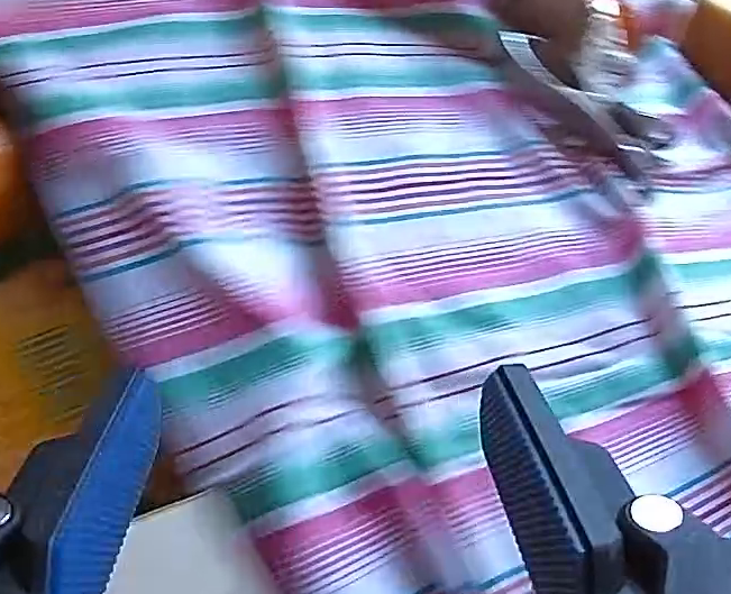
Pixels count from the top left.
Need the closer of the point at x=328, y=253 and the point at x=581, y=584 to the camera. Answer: The point at x=581, y=584.
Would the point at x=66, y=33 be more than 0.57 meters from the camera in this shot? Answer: No.
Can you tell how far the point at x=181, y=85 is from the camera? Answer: 0.288 meters.
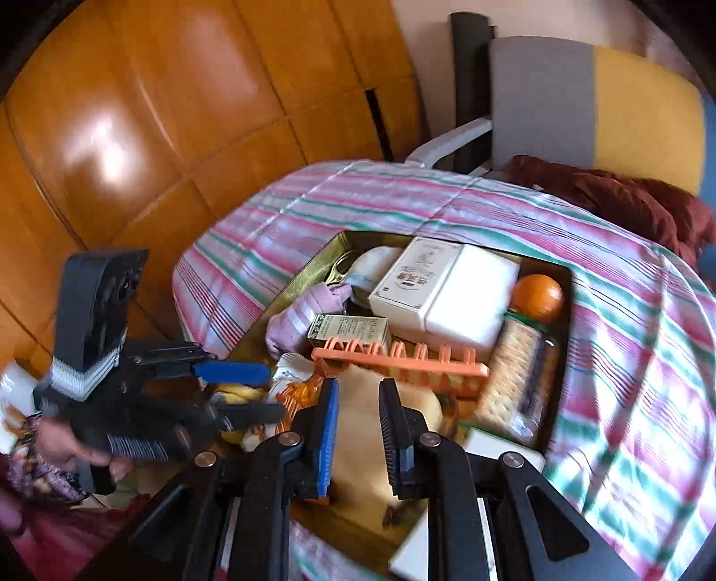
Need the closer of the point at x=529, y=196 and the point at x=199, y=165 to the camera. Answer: The point at x=529, y=196.
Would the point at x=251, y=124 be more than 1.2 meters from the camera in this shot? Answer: No.
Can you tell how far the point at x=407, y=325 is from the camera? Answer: 0.229 meters.
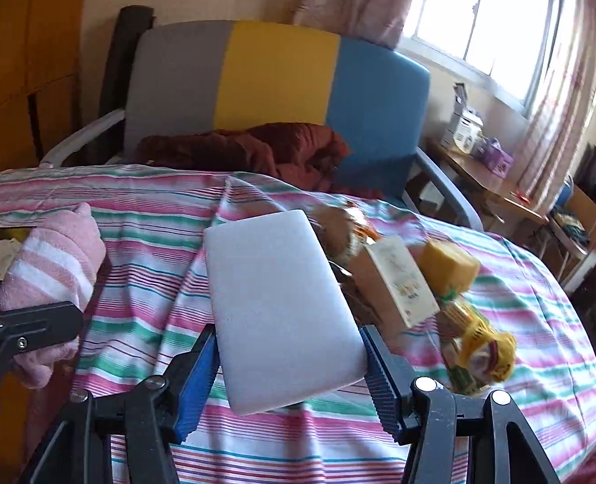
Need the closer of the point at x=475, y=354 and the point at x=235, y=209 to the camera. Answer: The point at x=475, y=354.
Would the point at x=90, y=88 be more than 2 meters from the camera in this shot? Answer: No.
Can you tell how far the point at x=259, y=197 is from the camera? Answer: 0.387 meters.
